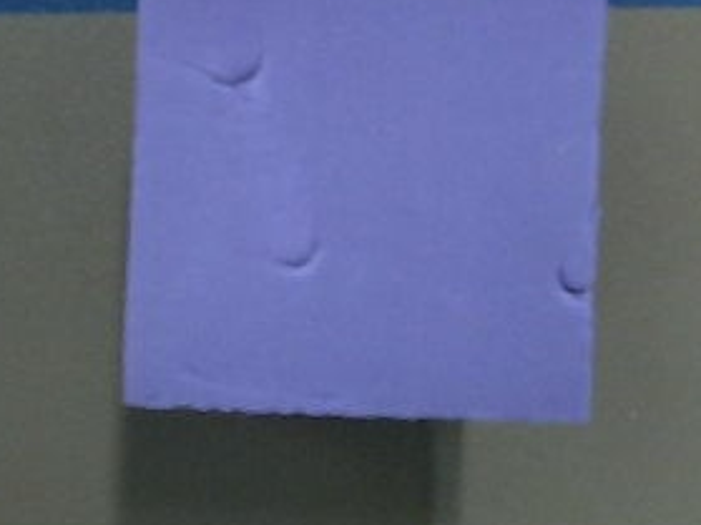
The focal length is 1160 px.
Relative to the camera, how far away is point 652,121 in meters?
0.219

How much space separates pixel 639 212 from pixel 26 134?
0.367 feet

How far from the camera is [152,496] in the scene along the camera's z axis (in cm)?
20.5

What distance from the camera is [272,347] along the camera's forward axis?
0.148 meters

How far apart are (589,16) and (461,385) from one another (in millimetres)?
51

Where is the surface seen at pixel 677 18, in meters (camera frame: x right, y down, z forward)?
(0.059, -0.045, 0.219)

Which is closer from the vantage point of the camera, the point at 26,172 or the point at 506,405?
the point at 506,405

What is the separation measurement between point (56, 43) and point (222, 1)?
0.212 ft

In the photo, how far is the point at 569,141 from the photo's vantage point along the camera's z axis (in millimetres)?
154

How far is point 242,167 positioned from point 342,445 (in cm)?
7.9

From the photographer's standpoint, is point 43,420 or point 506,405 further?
point 43,420

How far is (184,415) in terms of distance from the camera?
206 millimetres

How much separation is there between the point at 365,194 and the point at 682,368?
9.7 cm

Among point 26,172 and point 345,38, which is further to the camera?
point 26,172

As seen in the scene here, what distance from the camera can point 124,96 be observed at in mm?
202

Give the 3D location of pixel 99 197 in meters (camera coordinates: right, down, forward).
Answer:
(-0.044, -0.011, 0.202)

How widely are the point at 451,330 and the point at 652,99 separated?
3.47 inches

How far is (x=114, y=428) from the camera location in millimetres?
204

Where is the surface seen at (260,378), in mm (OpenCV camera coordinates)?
(-12, 15, 147)

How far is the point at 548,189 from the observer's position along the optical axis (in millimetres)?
153

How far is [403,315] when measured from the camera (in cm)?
15.0
